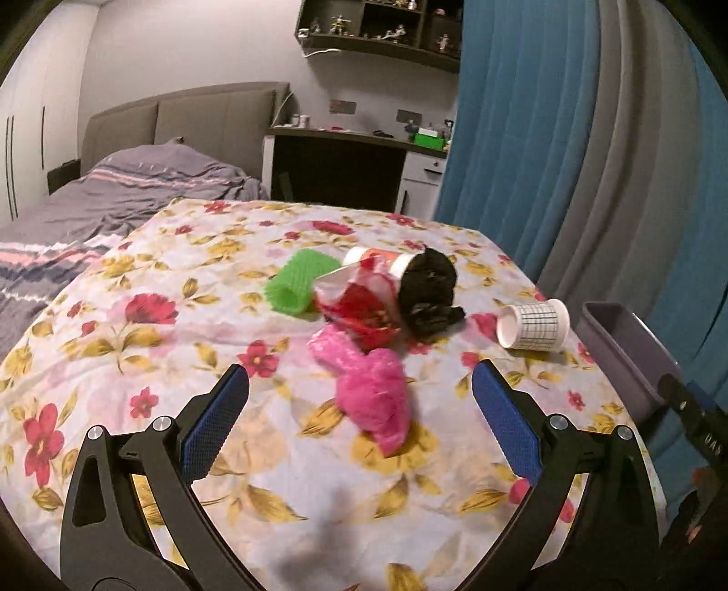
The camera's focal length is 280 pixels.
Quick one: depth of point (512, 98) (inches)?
Approximately 27.2 inches.
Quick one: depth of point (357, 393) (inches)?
Approximately 6.9 inches.
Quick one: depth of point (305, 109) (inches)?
Approximately 61.6 inches.
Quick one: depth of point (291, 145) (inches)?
Approximately 57.0 inches.
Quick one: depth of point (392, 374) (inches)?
Approximately 7.1 inches.
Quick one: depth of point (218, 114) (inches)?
Approximately 51.2 inches.
